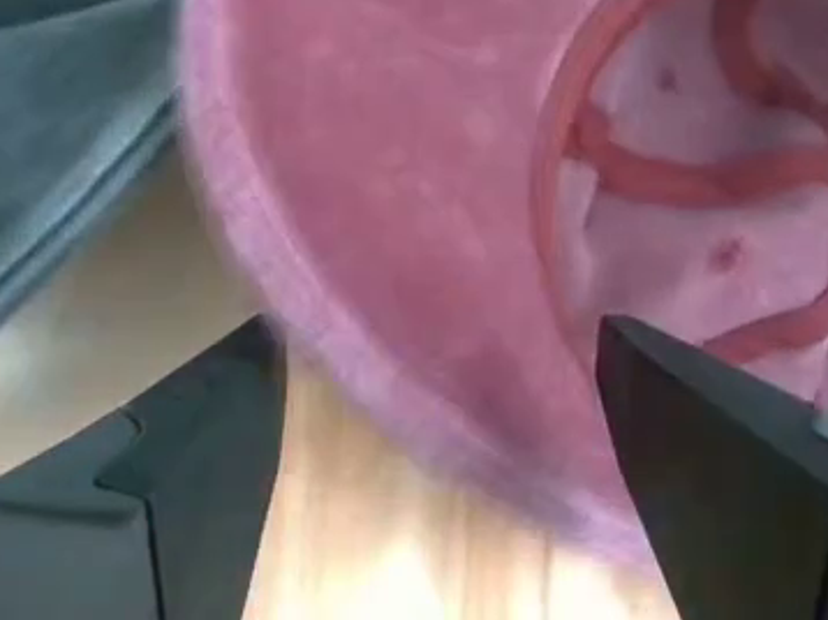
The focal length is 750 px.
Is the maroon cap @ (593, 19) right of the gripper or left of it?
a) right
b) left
a)
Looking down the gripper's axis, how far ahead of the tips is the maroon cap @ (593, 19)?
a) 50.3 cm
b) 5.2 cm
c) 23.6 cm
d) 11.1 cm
b)
